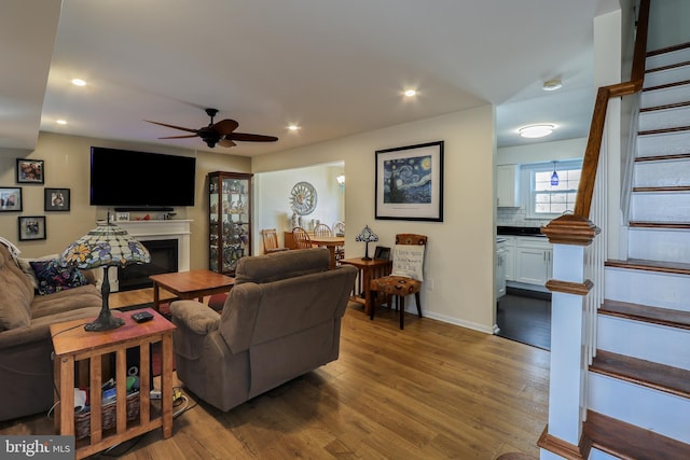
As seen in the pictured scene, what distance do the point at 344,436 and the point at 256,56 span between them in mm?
2658

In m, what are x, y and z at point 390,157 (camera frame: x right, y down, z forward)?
(0.62, -0.97, 4.49)

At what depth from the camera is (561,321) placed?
1295mm

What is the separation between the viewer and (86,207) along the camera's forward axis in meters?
5.29

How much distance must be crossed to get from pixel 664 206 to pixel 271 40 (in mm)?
2680

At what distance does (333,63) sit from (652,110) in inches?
87.7

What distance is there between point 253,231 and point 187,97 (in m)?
4.23

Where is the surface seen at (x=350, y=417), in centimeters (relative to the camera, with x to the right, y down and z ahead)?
(4, 122, 216)

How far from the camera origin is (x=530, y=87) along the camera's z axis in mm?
3174

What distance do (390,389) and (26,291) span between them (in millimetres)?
3242

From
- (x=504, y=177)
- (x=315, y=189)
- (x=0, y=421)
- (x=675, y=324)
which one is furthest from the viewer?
(x=315, y=189)

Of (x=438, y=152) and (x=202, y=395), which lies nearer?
(x=202, y=395)

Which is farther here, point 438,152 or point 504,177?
point 504,177

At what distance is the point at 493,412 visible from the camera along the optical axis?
7.27ft

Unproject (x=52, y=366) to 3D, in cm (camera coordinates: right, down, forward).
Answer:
(-186, 87, 212)

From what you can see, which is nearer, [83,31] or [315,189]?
[83,31]

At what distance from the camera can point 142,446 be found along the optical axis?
1876mm

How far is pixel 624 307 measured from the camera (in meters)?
1.67

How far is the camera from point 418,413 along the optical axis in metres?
2.21

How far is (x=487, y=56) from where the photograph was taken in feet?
8.30

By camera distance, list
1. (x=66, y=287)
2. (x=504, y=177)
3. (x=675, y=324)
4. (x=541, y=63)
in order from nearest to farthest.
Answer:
(x=675, y=324) → (x=541, y=63) → (x=66, y=287) → (x=504, y=177)

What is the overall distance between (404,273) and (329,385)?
193 cm

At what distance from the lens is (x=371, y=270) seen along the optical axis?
14.0 feet
